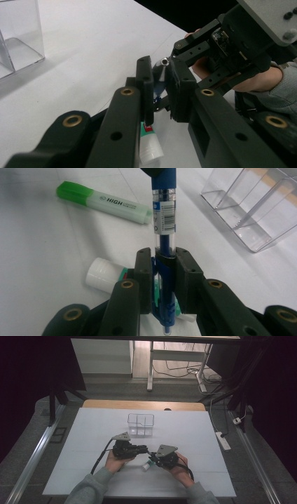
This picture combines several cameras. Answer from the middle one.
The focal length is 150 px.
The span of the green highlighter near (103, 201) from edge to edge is 2.2 cm.
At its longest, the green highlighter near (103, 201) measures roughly 11.7 cm.
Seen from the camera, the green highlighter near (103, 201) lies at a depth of 18.2 cm.
